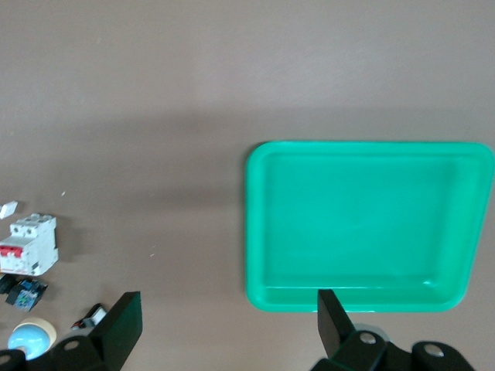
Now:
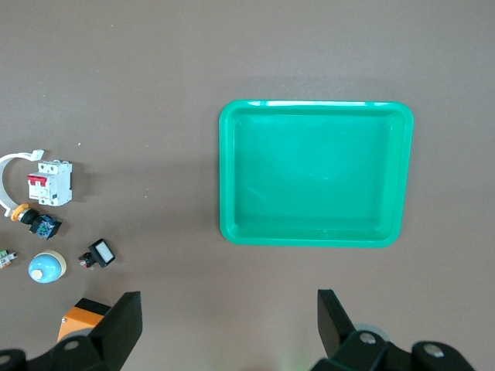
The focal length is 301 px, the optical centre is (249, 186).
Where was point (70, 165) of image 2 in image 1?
[54, 220]
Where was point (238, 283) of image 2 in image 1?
[266, 348]
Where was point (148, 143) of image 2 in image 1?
[152, 192]
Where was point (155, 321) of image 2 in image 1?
out of view
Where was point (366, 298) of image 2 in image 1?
hidden
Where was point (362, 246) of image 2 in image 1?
[418, 310]
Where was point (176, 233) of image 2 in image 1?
[191, 295]
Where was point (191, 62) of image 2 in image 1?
[207, 89]
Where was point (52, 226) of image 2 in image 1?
[34, 295]
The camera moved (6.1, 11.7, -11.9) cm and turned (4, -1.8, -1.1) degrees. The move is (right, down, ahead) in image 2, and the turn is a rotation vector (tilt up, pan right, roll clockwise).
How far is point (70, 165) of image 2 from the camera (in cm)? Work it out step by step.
Same point in image 1: (54, 220)
Lens distortion: small
Corrected for the turn = (54, 220) rotated by (-4, 1.8, 1.1) degrees = (65, 237)
Disparity in y = 237 - 165 = 72 px
Pixels from centre = 237 - 186 = 51 px
Depth = (focal length × move down - pixels from centre × move ahead) / disparity = (301 × 11.7 - 51 × (-11.9)) / 72 = (3521.7 - (-606.9)) / 72 = 4128.6 / 72 = 57.3 cm
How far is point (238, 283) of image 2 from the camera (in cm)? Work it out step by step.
Same point in image 1: (266, 348)
Lens distortion: small
Corrected for the turn = (266, 348) rotated by (-4, 1.8, 1.1) degrees = (273, 377)
Disparity in y = 377 - 283 = 94 px
Pixels from centre = 377 - 186 = 191 px
Depth = (focal length × move down - pixels from centre × move ahead) / disparity = (301 × 11.7 - 191 × (-11.9)) / 94 = (3521.7 - (-2272.9)) / 94 = 5794.6 / 94 = 61.6 cm
